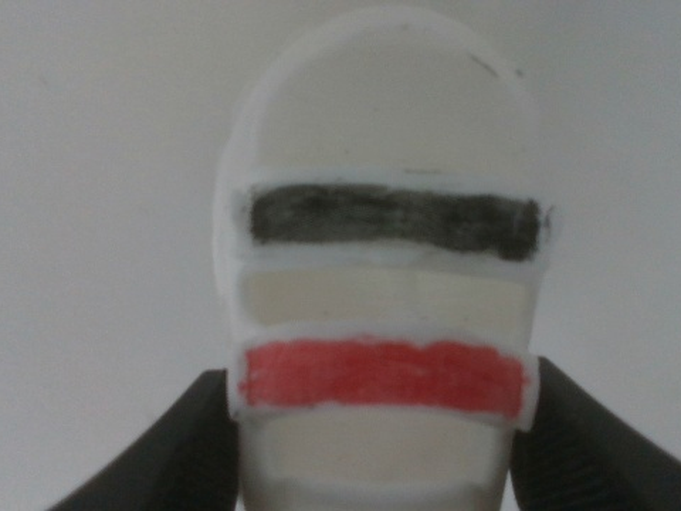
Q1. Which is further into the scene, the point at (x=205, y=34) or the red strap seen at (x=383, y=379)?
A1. point at (x=205, y=34)

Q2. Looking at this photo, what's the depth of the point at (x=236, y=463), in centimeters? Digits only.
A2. 11.2

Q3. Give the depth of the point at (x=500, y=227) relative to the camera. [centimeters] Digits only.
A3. 8.9

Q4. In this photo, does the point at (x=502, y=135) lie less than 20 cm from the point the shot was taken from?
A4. Yes

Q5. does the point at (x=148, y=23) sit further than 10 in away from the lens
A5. No

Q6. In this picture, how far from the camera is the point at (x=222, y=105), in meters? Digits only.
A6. 0.152

